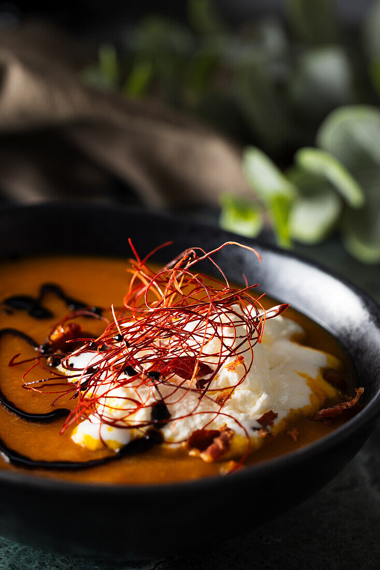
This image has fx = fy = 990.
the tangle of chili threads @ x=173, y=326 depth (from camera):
0.35 meters
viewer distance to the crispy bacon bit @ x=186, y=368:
0.33 meters
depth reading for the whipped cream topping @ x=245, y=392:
0.32 meters
